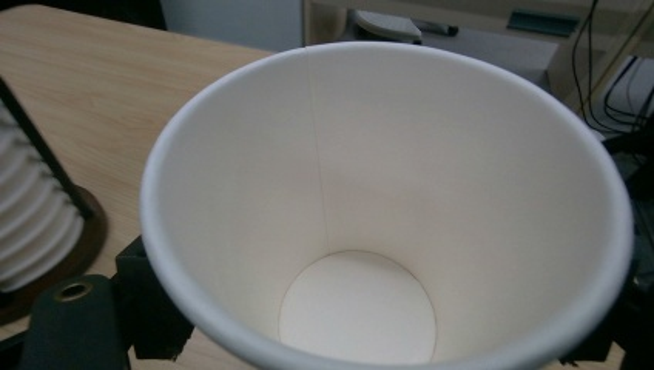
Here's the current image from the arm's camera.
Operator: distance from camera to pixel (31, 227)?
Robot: 7.0 inches.
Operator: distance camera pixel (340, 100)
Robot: 4.0 inches.
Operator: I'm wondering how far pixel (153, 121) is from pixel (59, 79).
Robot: 6.2 inches.
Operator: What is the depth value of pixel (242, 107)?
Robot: 3.5 inches.
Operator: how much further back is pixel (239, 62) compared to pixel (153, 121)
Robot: 4.0 inches.
